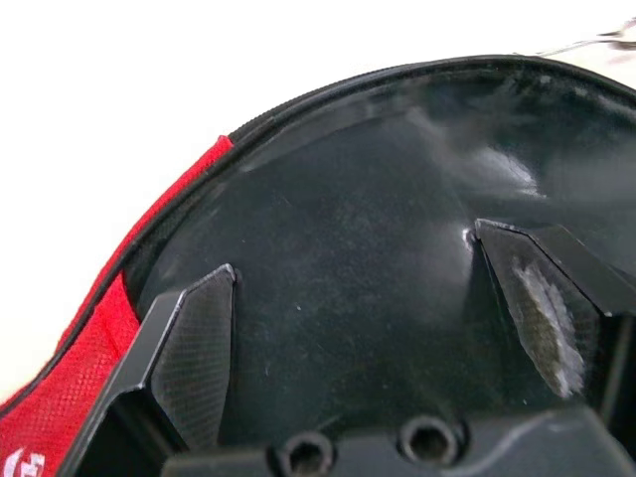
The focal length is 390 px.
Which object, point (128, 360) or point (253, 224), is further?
point (253, 224)

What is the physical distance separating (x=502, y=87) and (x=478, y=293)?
6.2cm

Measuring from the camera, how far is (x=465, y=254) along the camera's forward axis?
103 mm

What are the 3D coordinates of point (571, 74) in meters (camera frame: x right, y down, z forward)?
(0.076, -0.048, 0.113)

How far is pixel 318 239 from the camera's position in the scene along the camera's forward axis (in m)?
0.105

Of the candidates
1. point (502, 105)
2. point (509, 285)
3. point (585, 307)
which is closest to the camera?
point (585, 307)

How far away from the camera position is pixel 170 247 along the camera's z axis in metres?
0.104

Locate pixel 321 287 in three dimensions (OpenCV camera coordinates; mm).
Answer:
(2, 13, 101)

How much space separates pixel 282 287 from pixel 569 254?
0.063 meters

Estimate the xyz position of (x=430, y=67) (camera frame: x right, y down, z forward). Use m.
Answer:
(0.035, -0.051, 0.116)

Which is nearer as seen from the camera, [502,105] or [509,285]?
[509,285]

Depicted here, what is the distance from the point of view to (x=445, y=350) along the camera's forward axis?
0.095 metres

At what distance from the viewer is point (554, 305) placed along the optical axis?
69mm

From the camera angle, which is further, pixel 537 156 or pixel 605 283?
pixel 537 156

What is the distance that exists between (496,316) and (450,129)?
0.054 metres

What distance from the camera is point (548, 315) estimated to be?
71mm

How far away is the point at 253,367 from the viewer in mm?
97

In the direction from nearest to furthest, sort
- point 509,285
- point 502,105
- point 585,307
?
point 585,307 < point 509,285 < point 502,105

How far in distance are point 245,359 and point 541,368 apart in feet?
0.214

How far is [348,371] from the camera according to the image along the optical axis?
9.4 centimetres

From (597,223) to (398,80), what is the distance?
0.067m

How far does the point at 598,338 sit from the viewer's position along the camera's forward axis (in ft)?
0.193

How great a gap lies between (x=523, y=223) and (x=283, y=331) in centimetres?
6.9
